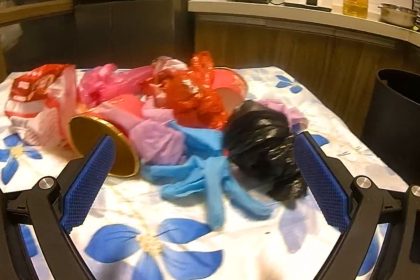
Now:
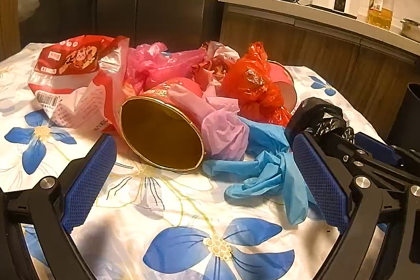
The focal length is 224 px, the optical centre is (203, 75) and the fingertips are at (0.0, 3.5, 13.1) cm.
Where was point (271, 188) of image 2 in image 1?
[196, 191]
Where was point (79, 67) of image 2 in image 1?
[42, 93]
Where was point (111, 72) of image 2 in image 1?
[57, 96]
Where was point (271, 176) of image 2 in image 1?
[196, 180]
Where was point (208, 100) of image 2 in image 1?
[142, 113]
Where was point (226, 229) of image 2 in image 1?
[157, 227]
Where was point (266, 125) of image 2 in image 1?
[201, 131]
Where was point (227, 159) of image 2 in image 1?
[161, 164]
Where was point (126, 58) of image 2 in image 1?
[75, 82]
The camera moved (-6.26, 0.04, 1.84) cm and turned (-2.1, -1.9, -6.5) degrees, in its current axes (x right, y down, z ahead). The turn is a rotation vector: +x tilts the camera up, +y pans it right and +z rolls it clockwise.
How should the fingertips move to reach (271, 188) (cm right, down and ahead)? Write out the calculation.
In image 1: (196, 191)
Lens distortion: too large to triangulate
Estimated depth ≈ 15.5 cm
Right of the camera ≈ 5.4 cm
Down from the camera ≈ 9.0 cm
Offset = (right, down, depth) - fingertips = (5.4, 9.0, 15.5) - (0.0, 3.5, 13.1) = (5.4, 5.5, 2.4) cm
Would the fingertips close on that exact spot? no
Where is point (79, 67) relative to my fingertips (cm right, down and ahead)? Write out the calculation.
In image 1: (42, 93)
Lens distortion: too large to triangulate
Estimated depth ≈ 22.0 cm
Right of the camera ≈ -13.7 cm
Down from the camera ≈ -0.9 cm
Offset = (right, down, depth) - fingertips = (-13.7, -0.9, 22.0) - (0.0, 3.5, 13.1) = (-13.7, -4.4, 8.9) cm
Would the fingertips close on that exact spot? no
